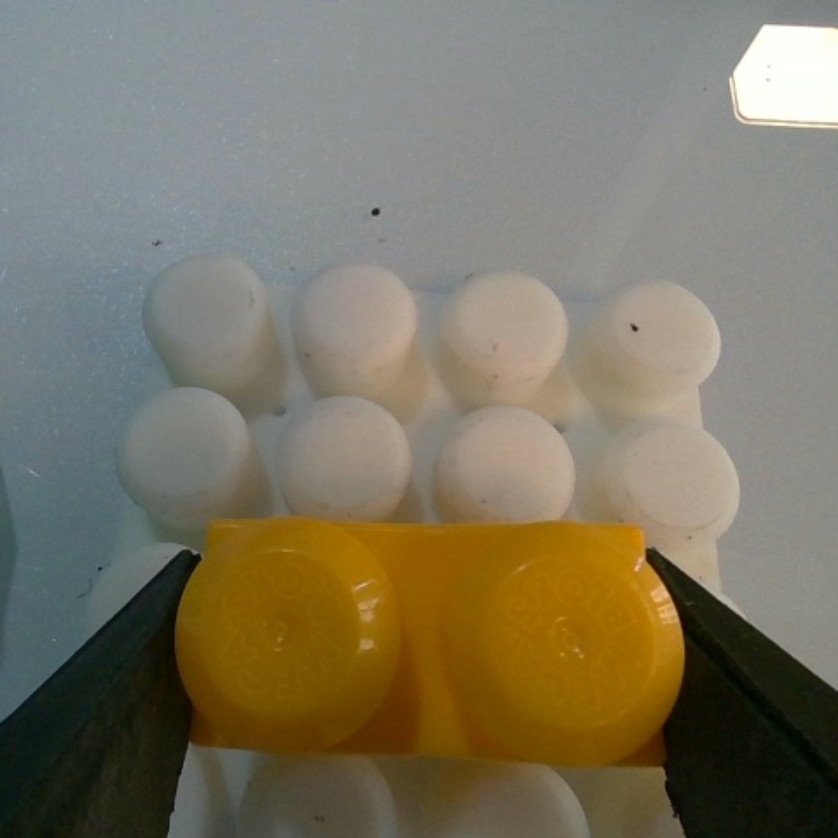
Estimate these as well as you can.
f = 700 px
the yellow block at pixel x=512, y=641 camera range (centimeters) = 7.6
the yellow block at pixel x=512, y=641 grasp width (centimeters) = 2.8
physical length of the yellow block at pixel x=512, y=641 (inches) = 2.2
